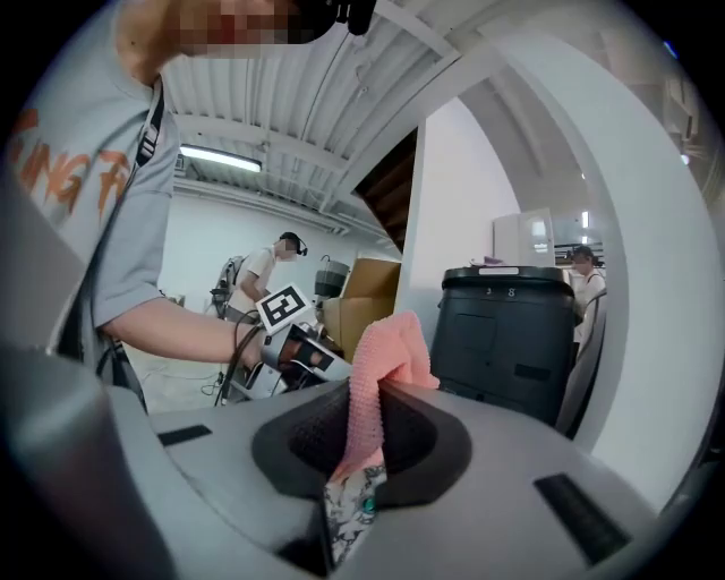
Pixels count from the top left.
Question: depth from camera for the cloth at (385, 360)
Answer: 0.101 m.

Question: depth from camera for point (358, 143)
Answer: 1.587 m.

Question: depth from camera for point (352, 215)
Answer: 2.998 m.

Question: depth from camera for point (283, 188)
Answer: 2.631 m.

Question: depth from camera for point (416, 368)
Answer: 0.114 m.

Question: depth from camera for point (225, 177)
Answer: 2.248 m.

